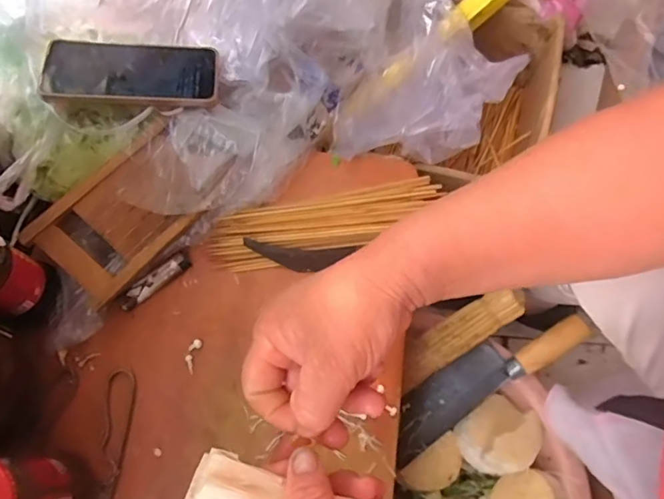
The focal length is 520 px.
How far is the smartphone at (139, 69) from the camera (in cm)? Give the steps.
Edge pixels: (42, 71), (217, 80)
Physical size parallel to the image plane ≈ 17.6 cm
Apparent size = √((217 - 42)² + (80 - 71)²) = 175 px
Depth = focal length × physical size / apparent size = 520 × 17.6 / 175 = 52.3 cm
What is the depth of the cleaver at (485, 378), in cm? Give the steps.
Edge pixels: (397, 444), (585, 313)
Physical size parallel to the image plane ≈ 26.0 cm
Apparent size = √((585 - 397)² + (444 - 313)²) = 229 px
Depth = focal length × physical size / apparent size = 520 × 26.0 / 229 = 59.0 cm
